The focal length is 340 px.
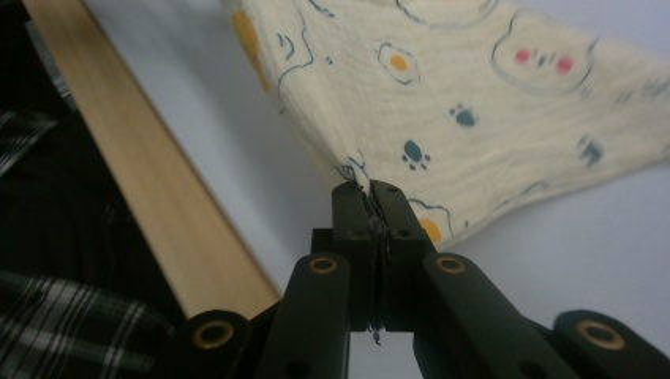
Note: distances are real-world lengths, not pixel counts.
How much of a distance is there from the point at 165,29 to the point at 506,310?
32.7 cm

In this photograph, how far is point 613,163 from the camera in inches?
8.75

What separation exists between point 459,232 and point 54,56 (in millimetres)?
353

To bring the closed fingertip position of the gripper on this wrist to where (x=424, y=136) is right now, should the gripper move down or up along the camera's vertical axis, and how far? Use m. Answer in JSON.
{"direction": "up", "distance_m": 0.042}

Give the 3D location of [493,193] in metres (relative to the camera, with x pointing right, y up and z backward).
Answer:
(0.100, -0.003, -0.215)

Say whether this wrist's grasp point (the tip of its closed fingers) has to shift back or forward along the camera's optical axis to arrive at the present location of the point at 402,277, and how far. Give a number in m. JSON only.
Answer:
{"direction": "back", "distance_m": 0.033}

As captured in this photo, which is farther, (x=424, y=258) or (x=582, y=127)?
(x=582, y=127)

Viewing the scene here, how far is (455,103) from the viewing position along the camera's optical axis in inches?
9.59

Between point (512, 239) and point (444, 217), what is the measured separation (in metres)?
0.046

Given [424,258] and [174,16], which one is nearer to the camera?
[424,258]

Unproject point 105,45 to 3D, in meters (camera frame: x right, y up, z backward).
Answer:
(-0.194, 0.122, -0.288)

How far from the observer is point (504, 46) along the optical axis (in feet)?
0.861

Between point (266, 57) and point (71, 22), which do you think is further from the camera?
point (71, 22)

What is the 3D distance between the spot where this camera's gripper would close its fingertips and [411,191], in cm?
10.6

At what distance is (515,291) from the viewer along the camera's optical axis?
0.197 meters

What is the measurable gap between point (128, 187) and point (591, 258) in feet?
0.974

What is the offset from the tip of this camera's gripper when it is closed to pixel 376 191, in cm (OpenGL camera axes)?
(0.4, 0.6, 0.6)

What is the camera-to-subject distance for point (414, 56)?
0.855 ft

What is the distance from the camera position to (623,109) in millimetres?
236

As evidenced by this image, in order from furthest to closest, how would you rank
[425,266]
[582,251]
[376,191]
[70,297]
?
[70,297] > [582,251] > [376,191] > [425,266]

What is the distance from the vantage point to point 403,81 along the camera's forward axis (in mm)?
249

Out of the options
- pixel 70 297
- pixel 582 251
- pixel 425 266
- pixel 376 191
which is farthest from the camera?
pixel 70 297

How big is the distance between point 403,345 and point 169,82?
0.245m

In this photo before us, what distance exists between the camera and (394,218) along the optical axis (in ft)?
0.285

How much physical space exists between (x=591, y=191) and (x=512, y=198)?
0.054 meters

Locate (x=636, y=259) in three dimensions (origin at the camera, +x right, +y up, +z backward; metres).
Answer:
(0.177, -0.042, -0.201)

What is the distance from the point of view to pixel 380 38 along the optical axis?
265 millimetres
